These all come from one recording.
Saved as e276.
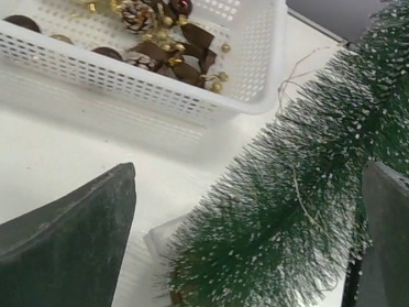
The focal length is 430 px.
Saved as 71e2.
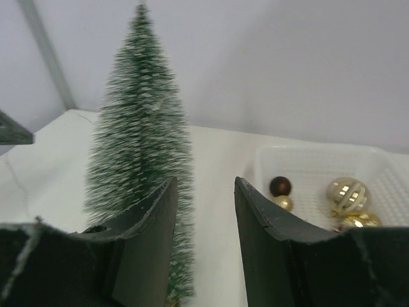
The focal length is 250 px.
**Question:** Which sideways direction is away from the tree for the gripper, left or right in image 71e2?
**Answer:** right

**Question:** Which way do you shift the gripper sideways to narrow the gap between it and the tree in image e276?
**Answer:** right

